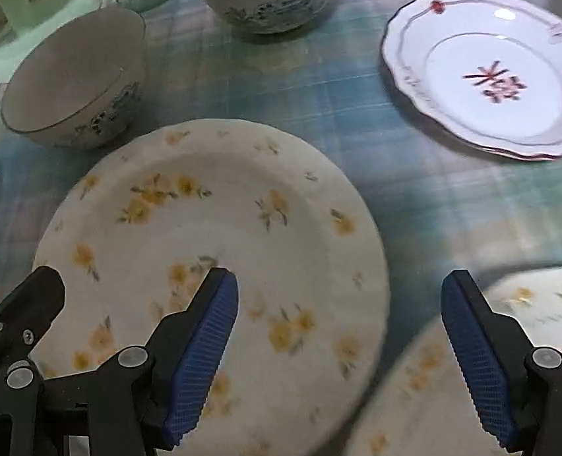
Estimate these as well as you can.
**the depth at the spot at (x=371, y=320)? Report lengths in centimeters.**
About 17.6 cm

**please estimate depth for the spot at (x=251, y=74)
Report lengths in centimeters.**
About 30.3 cm

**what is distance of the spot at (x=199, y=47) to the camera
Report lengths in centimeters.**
About 33.2 cm

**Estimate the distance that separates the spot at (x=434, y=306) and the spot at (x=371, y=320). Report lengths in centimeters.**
About 5.0 cm

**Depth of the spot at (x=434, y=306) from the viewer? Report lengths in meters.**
About 0.205 m

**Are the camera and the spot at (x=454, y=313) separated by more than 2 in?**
Yep

